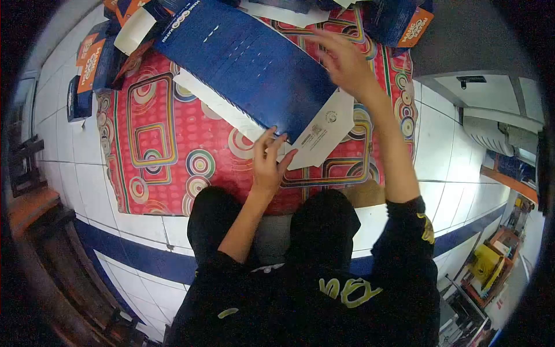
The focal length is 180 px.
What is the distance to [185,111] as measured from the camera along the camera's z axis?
1.379 ft

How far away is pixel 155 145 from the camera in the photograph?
43.1 cm

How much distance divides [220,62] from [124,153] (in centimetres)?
45.0

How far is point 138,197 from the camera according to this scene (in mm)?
457

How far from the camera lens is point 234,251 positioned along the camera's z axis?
1.139ft

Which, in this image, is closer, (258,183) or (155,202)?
(258,183)

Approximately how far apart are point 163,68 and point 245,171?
1.325 ft

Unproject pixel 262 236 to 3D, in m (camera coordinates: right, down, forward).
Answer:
(-0.047, 0.182, 0.489)

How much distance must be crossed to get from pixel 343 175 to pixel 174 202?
0.52 metres

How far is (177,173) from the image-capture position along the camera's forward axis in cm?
46.6

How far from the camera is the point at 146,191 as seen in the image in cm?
46.0

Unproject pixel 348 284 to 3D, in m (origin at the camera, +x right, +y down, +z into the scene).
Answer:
(0.099, 0.158, 0.201)

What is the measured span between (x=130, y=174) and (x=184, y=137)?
10.06 inches

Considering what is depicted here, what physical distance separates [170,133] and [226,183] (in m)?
0.22

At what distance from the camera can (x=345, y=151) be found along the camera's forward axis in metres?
0.49

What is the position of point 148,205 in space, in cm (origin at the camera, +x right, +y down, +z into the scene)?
(-43.1, 10.8, 46.6)

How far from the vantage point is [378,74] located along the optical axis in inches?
16.84

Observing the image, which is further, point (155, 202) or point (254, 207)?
point (155, 202)

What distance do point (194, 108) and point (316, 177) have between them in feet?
1.28

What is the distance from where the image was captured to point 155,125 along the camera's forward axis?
418 millimetres
